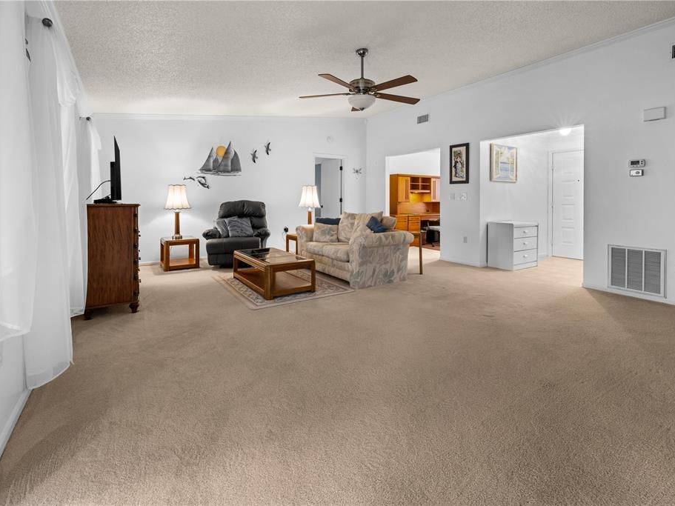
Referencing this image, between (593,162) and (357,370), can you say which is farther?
(593,162)

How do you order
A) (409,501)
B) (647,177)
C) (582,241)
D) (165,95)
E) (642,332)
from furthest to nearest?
(582,241), (165,95), (647,177), (642,332), (409,501)

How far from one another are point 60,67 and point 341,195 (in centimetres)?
585

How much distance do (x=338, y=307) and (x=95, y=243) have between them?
222 centimetres

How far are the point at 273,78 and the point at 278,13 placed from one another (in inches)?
69.8

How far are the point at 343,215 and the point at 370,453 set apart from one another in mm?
4406

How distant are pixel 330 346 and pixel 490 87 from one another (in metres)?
4.65

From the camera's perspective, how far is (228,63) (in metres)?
4.60

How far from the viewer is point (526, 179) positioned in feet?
22.2

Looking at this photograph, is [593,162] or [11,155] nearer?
[11,155]

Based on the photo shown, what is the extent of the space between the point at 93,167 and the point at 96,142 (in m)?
0.49

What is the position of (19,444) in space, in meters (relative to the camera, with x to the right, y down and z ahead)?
(-1.35, 0.81, 1.72)

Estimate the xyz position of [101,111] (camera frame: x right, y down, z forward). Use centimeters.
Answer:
(-386, -231, 659)

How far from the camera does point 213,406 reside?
2.04 metres

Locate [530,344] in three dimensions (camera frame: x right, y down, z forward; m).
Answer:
(1.38, 0.65, 2.85)

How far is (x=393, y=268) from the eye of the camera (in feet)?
16.4

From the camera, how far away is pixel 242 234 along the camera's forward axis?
6464 mm

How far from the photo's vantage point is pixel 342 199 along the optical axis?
8.37m

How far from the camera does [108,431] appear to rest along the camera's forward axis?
182cm

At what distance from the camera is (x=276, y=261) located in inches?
171

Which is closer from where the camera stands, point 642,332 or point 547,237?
point 642,332

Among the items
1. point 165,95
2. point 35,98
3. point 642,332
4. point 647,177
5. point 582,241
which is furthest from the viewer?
point 582,241

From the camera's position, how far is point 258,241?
6336mm
